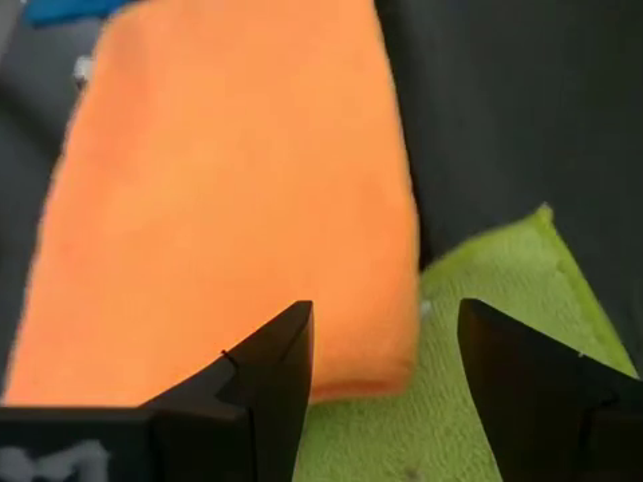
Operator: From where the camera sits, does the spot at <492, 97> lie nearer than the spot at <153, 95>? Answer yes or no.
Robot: yes
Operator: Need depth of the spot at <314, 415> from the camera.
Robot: From the viewpoint of this photo, the spot at <314, 415> is 139 millimetres away.
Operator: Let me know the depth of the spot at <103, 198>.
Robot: The spot at <103, 198> appears at a camera distance of 226 millimetres.
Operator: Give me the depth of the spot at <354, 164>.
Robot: The spot at <354, 164> is at a depth of 168 millimetres.
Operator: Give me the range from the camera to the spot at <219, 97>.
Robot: The spot at <219, 97> sits 223 millimetres from the camera.
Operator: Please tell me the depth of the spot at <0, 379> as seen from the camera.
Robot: From the viewpoint of this photo, the spot at <0, 379> is 219 millimetres away.
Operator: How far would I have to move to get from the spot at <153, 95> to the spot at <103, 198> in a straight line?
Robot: The estimated distance from the spot at <103, 198> to the spot at <153, 95> is 66 millimetres.
